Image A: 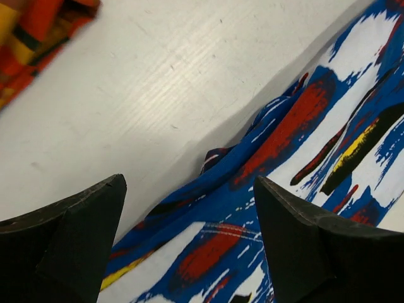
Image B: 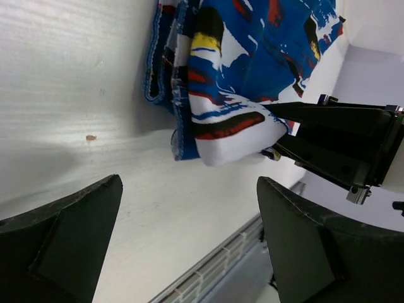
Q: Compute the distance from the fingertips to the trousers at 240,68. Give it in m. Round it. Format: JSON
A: {"result_m": 0.12}
